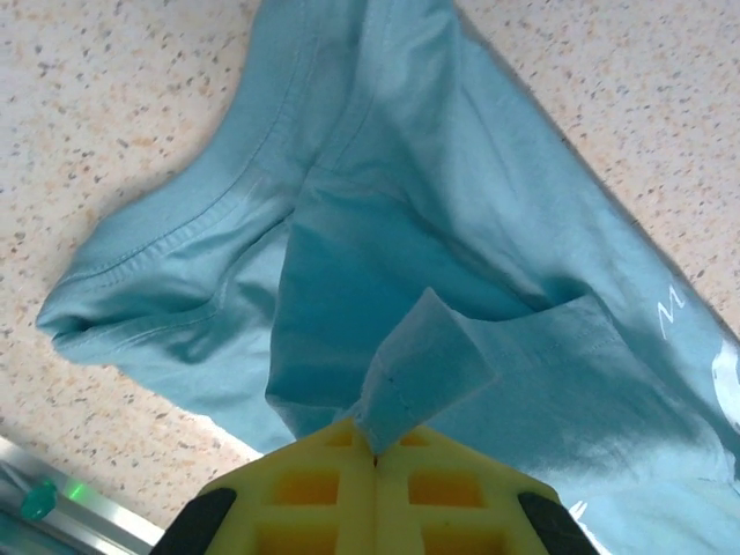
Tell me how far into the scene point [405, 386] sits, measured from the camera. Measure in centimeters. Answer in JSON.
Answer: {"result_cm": 7.4}
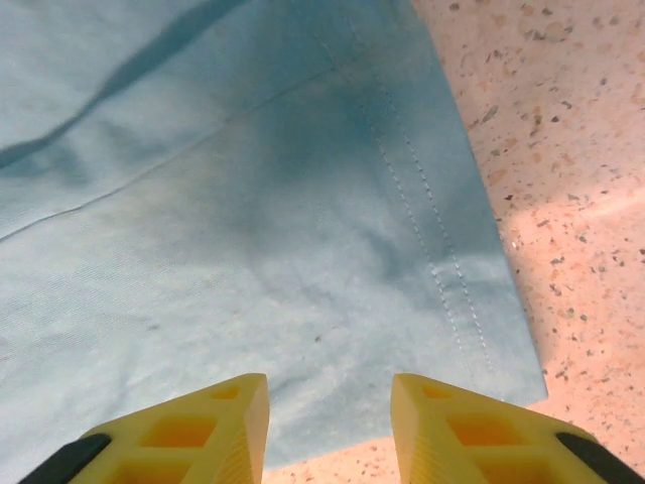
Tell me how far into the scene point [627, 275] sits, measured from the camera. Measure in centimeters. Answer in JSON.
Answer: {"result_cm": 11.7}
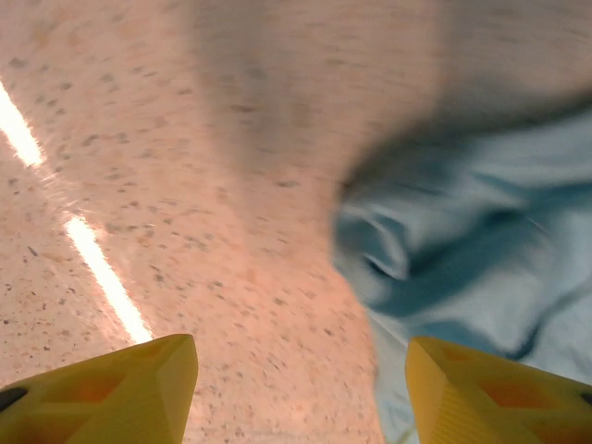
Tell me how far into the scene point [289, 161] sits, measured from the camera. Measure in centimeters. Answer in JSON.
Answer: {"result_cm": 13.7}
